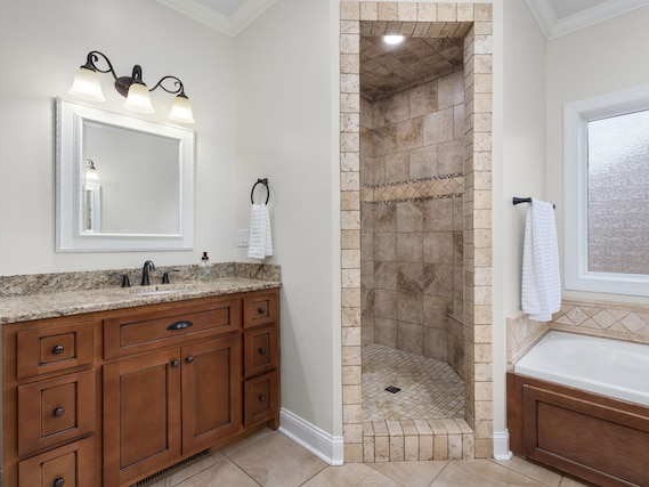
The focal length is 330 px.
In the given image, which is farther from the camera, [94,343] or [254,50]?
[254,50]

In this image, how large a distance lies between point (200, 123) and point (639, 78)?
9.30 ft

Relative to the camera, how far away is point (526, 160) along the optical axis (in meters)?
2.00

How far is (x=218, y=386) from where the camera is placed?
5.77 ft

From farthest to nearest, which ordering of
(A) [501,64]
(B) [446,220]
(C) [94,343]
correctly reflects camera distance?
(B) [446,220] → (A) [501,64] → (C) [94,343]

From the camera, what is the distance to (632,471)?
1.40 metres

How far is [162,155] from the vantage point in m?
2.12

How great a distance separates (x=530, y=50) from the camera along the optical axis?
2.06 metres

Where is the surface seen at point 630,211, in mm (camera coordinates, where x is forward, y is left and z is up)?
(2129, -2043, 213)

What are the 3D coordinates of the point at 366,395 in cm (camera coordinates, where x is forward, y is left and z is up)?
(227, -29, -104)

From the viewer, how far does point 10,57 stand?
5.36ft

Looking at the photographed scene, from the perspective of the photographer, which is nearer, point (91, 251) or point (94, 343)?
point (94, 343)

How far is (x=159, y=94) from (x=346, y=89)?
119 centimetres

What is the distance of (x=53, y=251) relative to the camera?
1746 millimetres

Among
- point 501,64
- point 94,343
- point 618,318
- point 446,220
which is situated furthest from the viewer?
point 446,220

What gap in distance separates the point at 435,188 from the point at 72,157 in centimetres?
251

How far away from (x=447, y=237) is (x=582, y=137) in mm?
1172

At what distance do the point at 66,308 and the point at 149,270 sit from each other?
71 centimetres

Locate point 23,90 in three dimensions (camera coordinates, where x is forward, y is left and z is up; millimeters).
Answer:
(1657, 1436, 732)

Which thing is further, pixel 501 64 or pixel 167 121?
pixel 167 121

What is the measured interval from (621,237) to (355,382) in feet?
6.72

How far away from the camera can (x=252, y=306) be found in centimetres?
189

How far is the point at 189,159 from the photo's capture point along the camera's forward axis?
7.26 feet
